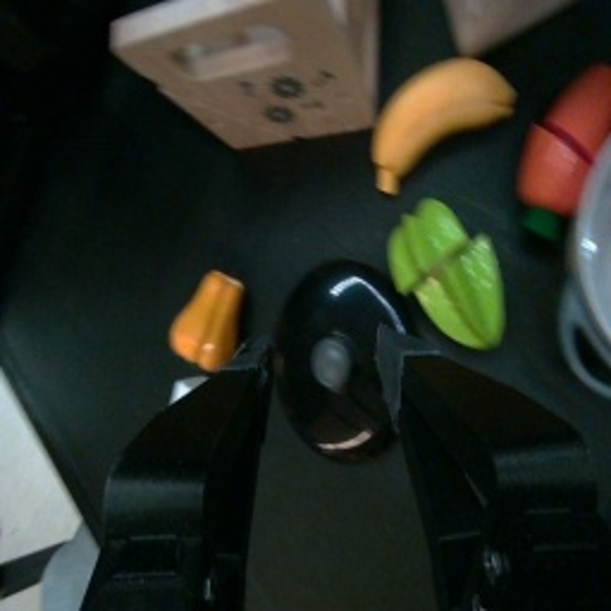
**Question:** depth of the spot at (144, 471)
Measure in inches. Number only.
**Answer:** 2.9

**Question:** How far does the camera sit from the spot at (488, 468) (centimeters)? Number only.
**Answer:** 7.3

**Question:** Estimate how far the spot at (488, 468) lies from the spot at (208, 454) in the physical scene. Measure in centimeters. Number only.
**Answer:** 5.5

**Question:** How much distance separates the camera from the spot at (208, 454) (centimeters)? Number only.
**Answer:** 7.5

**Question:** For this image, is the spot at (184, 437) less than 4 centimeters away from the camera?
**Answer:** no

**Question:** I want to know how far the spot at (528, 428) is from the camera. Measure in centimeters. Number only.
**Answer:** 7.7

